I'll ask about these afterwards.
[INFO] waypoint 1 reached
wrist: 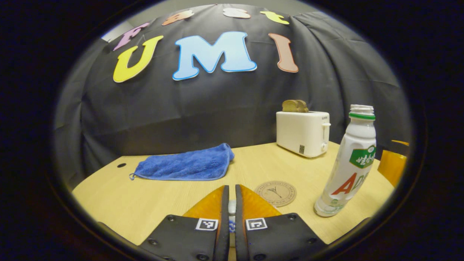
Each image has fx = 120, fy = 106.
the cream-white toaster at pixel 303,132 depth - 36.1 cm
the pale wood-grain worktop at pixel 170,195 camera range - 23.9 cm
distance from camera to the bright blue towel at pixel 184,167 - 35.2 cm
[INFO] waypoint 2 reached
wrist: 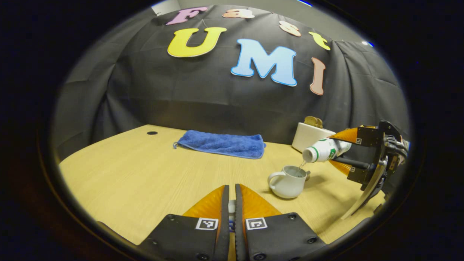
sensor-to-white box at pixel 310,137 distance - 53.2 cm
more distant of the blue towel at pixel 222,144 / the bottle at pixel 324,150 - The blue towel
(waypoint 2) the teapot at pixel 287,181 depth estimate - 22.5 cm
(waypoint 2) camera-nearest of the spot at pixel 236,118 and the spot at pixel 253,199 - The spot at pixel 253,199
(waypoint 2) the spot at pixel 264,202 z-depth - 8.9 cm
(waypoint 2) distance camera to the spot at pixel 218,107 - 64.0 cm
